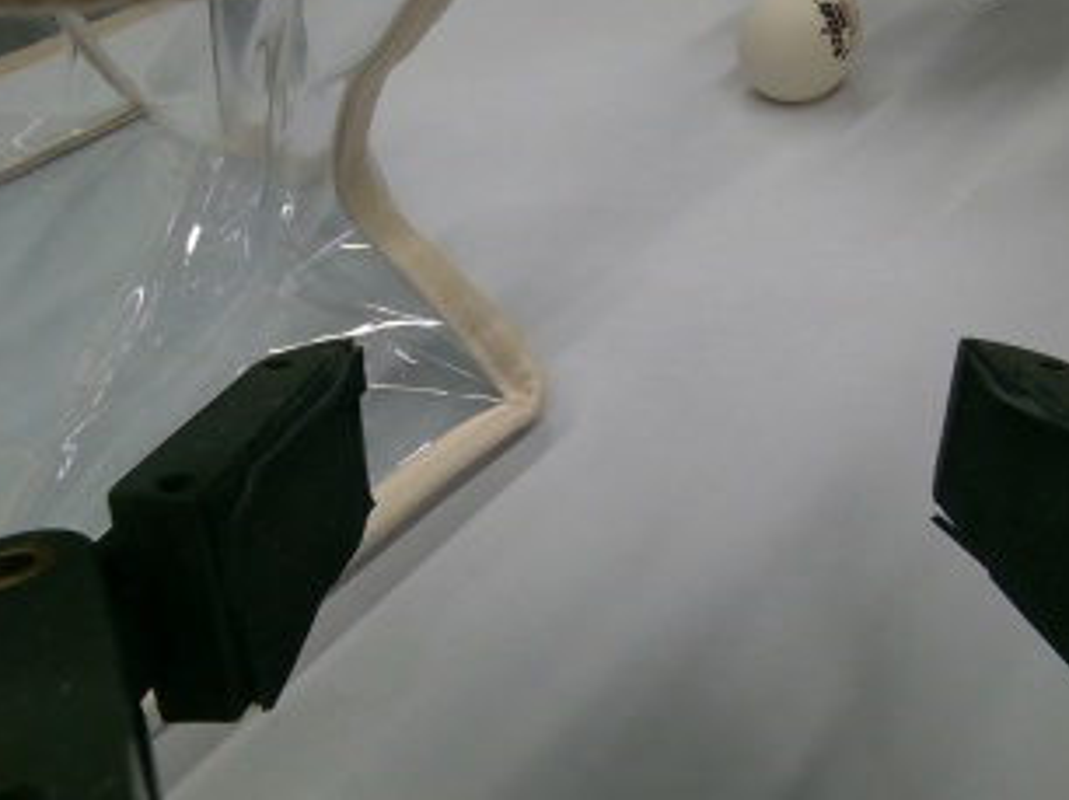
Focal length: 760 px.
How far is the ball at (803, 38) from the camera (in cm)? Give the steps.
Real size ≈ 3.7 cm
Endpoints: (738, 38), (857, 38)
Size in pixels = 857 − 738 = 119 px
Depth = focal length × real size ÷ size in pixels = 760 × 3.7 ÷ 119 = 23.6 cm
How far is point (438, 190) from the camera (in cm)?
24.4
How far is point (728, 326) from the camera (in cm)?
19.0
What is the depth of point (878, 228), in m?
0.211
